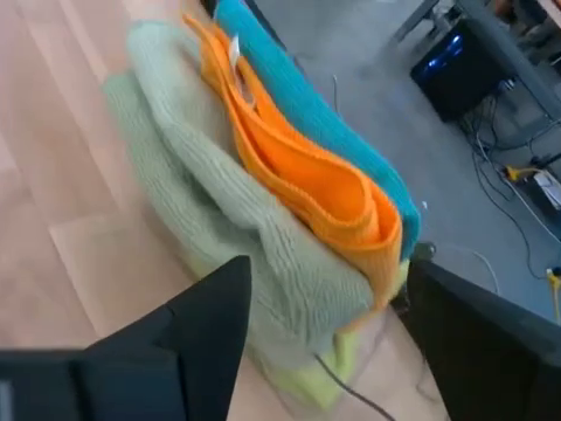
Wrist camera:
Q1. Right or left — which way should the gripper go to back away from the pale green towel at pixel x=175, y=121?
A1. Right

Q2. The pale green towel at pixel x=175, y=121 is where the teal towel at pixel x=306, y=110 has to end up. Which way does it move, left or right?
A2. Left

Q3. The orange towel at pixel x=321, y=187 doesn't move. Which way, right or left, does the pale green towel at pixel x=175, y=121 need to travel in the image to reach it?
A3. Right

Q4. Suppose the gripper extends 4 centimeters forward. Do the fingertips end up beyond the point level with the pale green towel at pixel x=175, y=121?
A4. No

